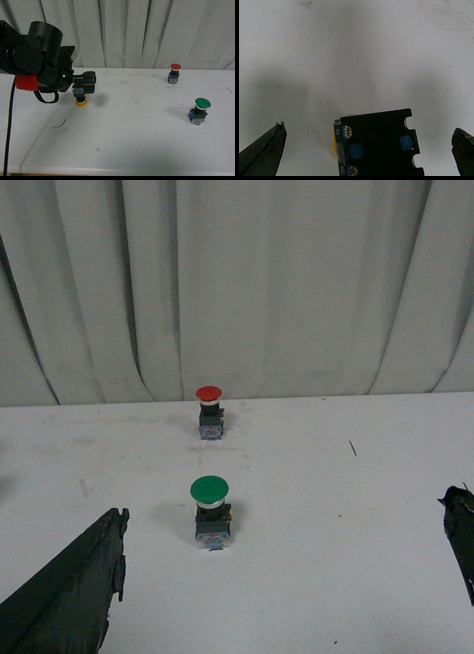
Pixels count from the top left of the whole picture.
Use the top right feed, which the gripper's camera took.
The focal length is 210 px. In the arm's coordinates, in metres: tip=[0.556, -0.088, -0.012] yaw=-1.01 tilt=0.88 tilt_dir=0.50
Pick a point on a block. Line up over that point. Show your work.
Block: at (381, 148)
Going straight down, the gripper lands at: (365, 125)
Offset right in the image ≈ 0.003 m
Offset up in the image ≈ -0.012 m
Image right, in the arm's axes = (cos(yaw), sin(yaw)) = (cos(-1.01), sin(-1.01)) = (0.532, -0.847)
Image up, in the arm's axes = (-sin(yaw), cos(yaw)) = (0.847, 0.532)
Move = offset right × image right + offset up × image up = 0.003 × (0.532, -0.847) + (-0.012) × (0.847, 0.532) = (-0.009, -0.009) m
New position = tip + move = (0.556, -0.088) + (-0.009, -0.009) = (0.547, -0.097) m
Length of the move = √((-0.009)² + (-0.009)²) = 0.013 m
Lined up already (within 0.02 m)? 0.013 < 0.02, so yes
